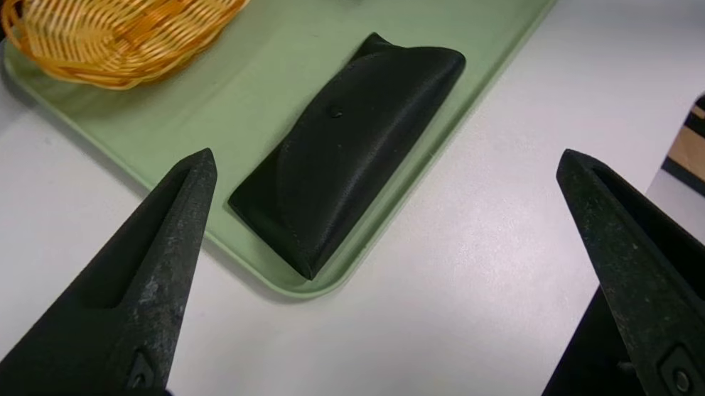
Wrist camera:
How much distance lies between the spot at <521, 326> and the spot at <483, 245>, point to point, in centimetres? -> about 6 centimeters
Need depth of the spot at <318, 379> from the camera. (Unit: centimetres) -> about 27 centimeters
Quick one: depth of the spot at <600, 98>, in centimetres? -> about 35 centimeters
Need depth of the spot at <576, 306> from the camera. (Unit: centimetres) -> about 31 centimeters
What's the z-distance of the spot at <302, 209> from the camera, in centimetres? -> about 26 centimeters
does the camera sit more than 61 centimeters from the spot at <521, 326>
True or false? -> false
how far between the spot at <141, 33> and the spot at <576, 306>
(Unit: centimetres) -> about 34 centimeters
